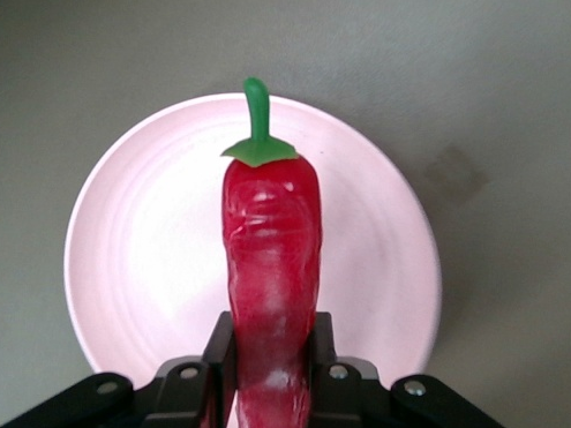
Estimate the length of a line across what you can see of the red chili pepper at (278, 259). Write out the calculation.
Physical size ≈ 2.8 cm
Endpoints: (227, 259), (318, 259)
Size in pixels = 318 - 227 = 91 px
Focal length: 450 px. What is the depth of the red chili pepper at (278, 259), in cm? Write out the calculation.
Distance from the camera = focal length · physical size / size in pixels = 450 · 2.8 / 91 = 13.8 cm
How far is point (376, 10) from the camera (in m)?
0.233
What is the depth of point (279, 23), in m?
0.240
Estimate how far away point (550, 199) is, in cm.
23.1
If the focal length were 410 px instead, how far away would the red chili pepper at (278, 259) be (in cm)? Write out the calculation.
Distance from the camera = focal length · physical size / size in pixels = 410 · 2.8 / 91 = 12.6 cm
